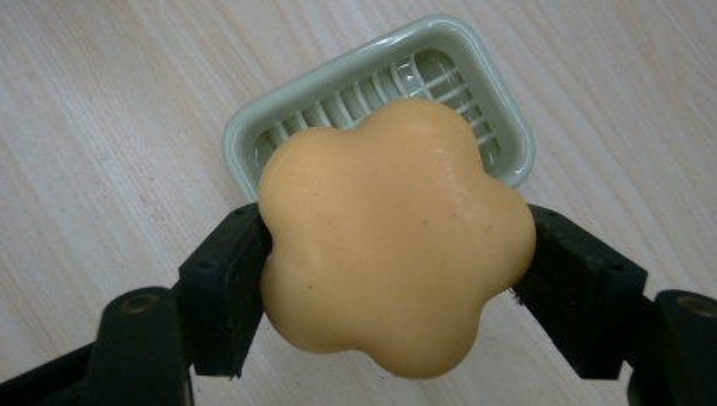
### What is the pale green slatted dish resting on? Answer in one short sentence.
The pale green dish is resting on a light wood-grain surface.

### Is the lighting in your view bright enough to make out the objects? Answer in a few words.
Yes, soft and adequate.

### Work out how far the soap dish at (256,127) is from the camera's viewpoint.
153 mm

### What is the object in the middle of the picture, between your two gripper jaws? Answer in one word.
Soap

